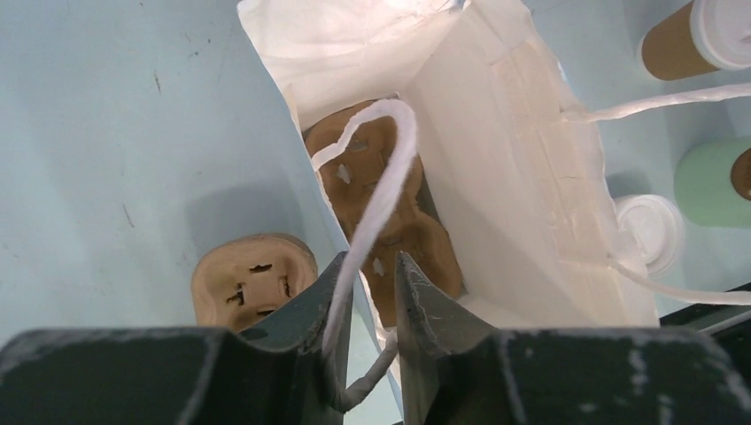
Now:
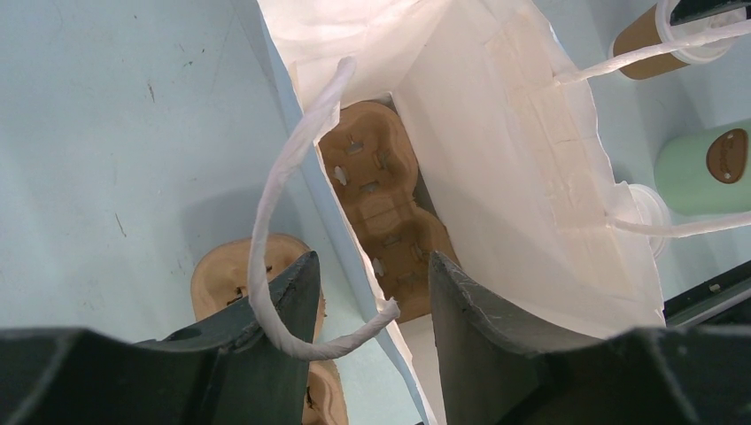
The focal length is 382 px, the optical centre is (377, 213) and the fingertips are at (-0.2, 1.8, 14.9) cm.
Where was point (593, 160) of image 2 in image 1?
[598, 202]
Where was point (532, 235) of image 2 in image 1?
[531, 258]
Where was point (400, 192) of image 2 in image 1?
[404, 195]
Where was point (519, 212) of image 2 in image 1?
[518, 235]
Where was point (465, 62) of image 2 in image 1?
[471, 79]
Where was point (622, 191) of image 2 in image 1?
[625, 237]
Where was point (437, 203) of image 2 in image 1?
[440, 208]
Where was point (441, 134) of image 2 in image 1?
[445, 143]
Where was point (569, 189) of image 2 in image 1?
[573, 224]
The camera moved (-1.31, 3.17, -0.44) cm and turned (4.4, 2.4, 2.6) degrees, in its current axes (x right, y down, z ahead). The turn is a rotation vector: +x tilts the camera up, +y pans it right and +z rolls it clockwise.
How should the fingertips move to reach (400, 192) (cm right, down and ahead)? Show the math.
Match in image 1: (404, 195)
Lens distortion: small
Corrected for the turn = (404, 195) rotated by (-4.4, -2.4, -2.6) degrees = (388, 224)
Parallax in y = 224 - 192 = 32 px
Pixels from centre = 224 - 213 = 11 px
Depth = (focal length * move down - pixels from centre * move ahead) / parallax = (382 * 3.17 - 11 * (-0.44)) / 32 = (1210.94 - (-4.84)) / 32 = 1215.78 / 32 = 38.0 cm
Right of the camera = (x - centre x) * depth / focal length = (400 - 377) * 38.0 / 382 = 2.3 cm
Down from the camera = (y - centre y) * depth / focal length = (192 - 213) * 38.0 / 382 = -2.1 cm
Offset = (right, down, depth) - fingertips = (2.3, -2.1, 38.0) - (-0.2, 1.8, 14.9) = (2.5, -3.9, 23.1) cm
Between the fingers? no
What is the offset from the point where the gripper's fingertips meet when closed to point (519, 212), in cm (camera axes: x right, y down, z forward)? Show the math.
Match in image 1: (518, 235)
Lens distortion: small
Corrected for the turn = (518, 235) rotated by (-4.4, -2.4, -2.6) degrees = (502, 258)
Parallax in y = 258 - 212 = 46 px
Pixels from centre = 258 - 213 = 45 px
Depth = (focal length * move down - pixels from centre * move ahead) / parallax = (382 * 3.17 - 45 * (-0.44)) / 46 = (1210.94 - (-19.8)) / 46 = 1230.74 / 46 = 26.8 cm
Right of the camera = (x - centre x) * depth / focal length = (519 - 377) * 26.8 / 382 = 10.0 cm
Down from the camera = (y - centre y) * depth / focal length = (212 - 213) * 26.8 / 382 = -0.1 cm
Offset = (right, down, depth) - fingertips = (10.0, -0.1, 26.8) - (-0.2, 1.8, 14.9) = (10.2, -1.9, 11.9) cm
Between the fingers? no
